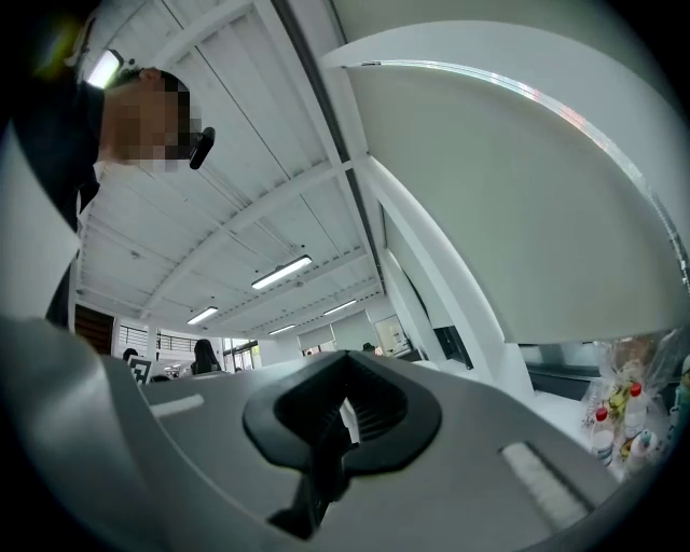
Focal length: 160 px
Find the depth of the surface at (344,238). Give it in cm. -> 277.8 cm
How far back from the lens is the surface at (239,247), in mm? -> 2073 mm
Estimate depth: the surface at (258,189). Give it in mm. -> 1529 mm
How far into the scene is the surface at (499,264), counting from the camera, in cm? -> 48.4 cm
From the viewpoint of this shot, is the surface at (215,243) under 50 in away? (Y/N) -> N
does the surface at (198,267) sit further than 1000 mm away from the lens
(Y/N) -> Y
